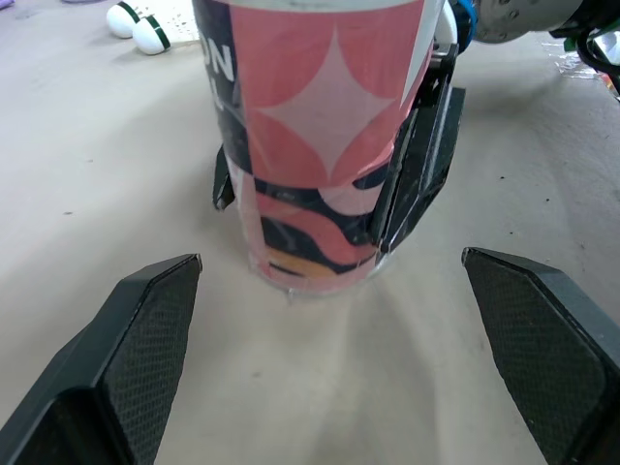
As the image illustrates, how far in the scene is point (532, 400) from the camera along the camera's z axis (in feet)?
0.241

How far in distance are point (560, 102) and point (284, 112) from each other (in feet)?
0.813

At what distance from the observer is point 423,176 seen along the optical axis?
11.6cm

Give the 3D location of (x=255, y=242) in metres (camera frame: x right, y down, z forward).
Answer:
(-0.018, 0.003, 0.125)

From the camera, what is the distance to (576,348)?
0.062 metres

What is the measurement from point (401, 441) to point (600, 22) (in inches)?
10.16

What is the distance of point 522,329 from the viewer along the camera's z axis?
7.6cm

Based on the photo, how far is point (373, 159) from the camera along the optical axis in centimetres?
9.9

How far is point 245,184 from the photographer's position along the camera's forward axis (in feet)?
0.348

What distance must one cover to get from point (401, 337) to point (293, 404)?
0.043 m

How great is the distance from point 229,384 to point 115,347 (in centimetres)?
6.7

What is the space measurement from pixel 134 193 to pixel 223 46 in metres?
0.136

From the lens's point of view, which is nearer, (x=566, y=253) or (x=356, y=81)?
(x=356, y=81)

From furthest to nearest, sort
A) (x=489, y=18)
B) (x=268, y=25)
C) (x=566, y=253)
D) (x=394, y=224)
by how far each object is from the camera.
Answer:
(x=489, y=18), (x=566, y=253), (x=394, y=224), (x=268, y=25)

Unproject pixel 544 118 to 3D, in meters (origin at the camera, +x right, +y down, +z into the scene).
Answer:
(0.147, -0.071, 0.235)

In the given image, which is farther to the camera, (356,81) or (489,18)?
(489,18)

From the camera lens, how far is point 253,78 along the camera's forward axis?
0.261 feet

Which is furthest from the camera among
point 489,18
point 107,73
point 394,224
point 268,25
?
point 107,73

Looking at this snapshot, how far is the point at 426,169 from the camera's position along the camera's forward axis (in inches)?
4.63

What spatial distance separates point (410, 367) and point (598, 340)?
0.069 metres

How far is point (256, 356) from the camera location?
0.128m

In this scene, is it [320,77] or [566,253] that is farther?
[566,253]

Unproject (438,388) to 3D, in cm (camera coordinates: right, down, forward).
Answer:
(3.9, 4.8, 11.6)
